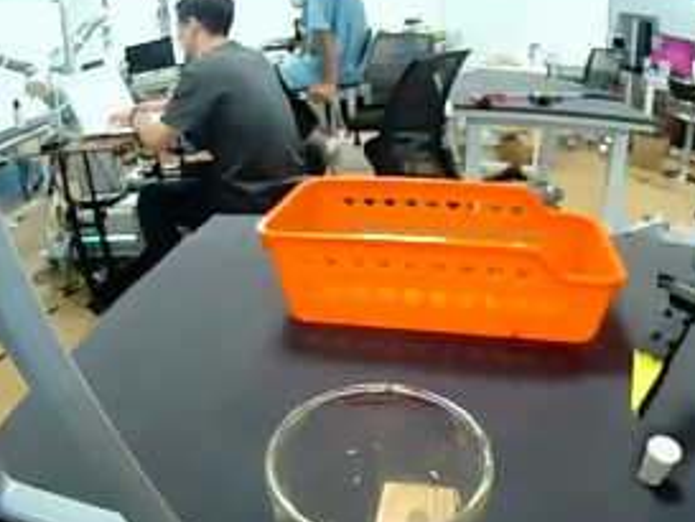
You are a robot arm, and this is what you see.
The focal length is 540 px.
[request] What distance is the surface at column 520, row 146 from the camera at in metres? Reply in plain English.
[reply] Judging by eye, the surface at column 520, row 146 is 3.66 meters from the camera.
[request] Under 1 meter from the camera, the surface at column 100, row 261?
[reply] no
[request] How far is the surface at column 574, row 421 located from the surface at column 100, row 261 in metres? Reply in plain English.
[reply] Measured point to point, the surface at column 574, row 421 and the surface at column 100, row 261 are 2.44 meters apart.
